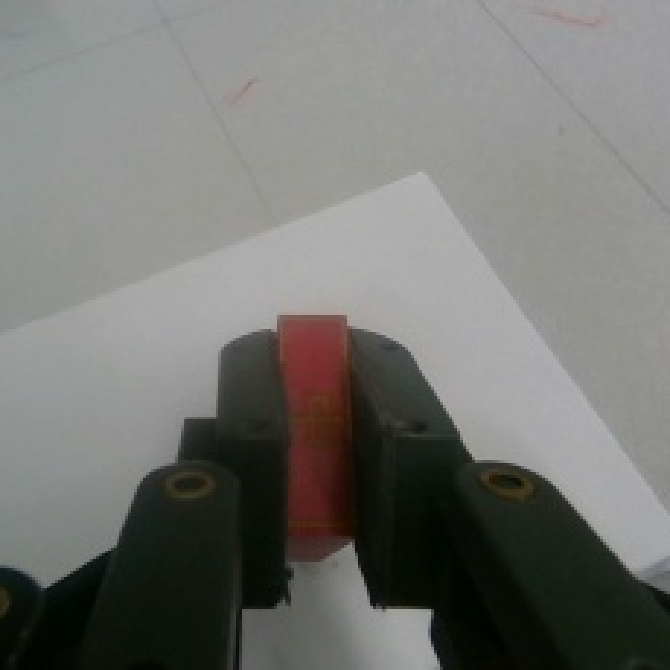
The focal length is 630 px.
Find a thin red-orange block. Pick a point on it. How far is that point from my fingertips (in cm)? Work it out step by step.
Where the fingertips would meet: pixel (301, 397), depth ≈ 11.2 cm
Thin red-orange block: pixel (310, 336), depth ≈ 10.2 cm
Ahead = object depth − fingertip depth = 10.2 − 11.2 = -1.0 cm
Right of the fingertips ≈ 0.1 cm
Down from the fingertips ≈ -1.1 cm
Straight-line distance = √(ahead² + right² + down²) = √((-1.0)² + 0.1² + (-1.1)²) = 1.5 cm
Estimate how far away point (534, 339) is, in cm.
14.5
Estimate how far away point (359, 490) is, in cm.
8.7
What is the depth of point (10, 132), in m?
0.187
